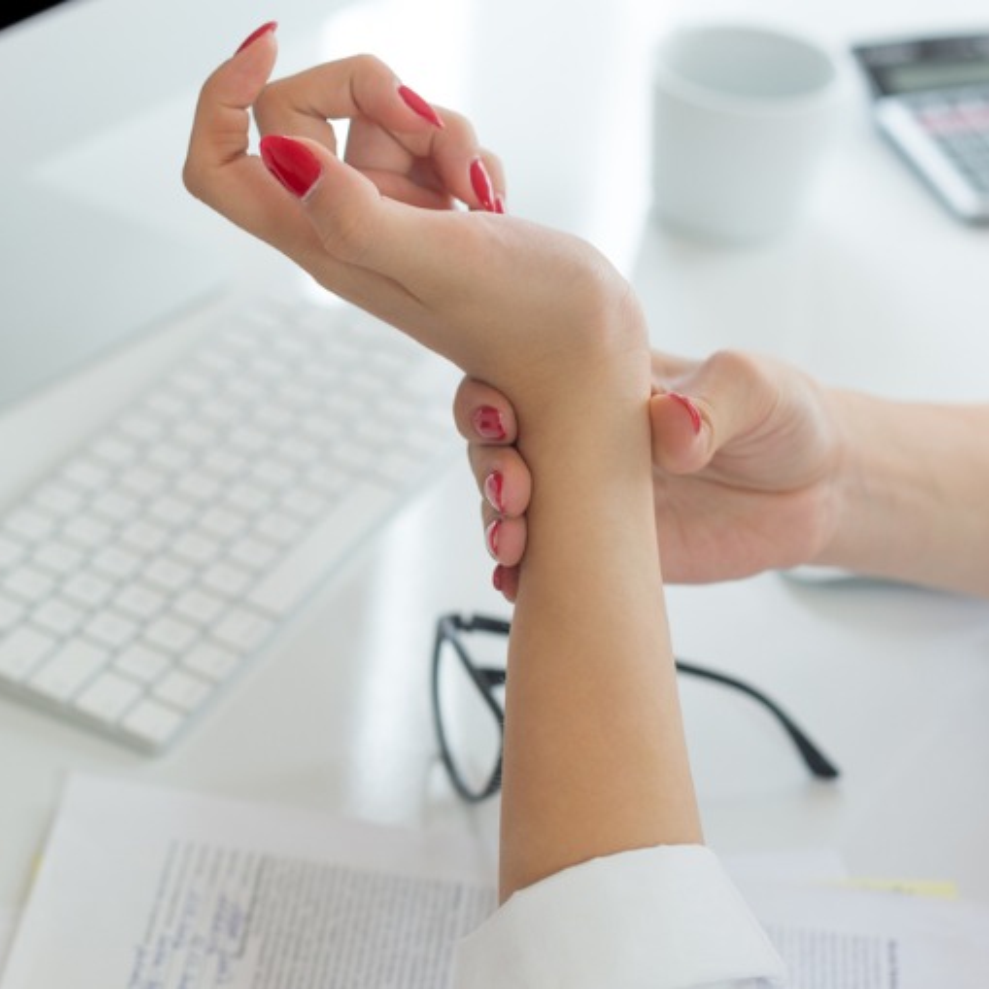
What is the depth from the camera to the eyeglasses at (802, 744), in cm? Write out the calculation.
Edges: (438, 762), (816, 741)
True size across the line of sight ~ 15.7 cm
Size in pixels = sqrt((816 - 438)**2 + (762 - 741)**2) = 379 px
Focal length ~ 1820 px
Distance from the camera = focal length * true size / size in pixels = 1820 * 15.7 / 379 = 75.4 cm
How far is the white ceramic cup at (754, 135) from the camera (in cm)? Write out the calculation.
Edges: (743, 26), (743, 245)
True size across the line of sight ~ 12.3 cm
Size in pixels = 245 - 26 = 219 px
Distance from the camera = focal length * true size / size in pixels = 1820 * 12.3 / 219 = 102.2 cm
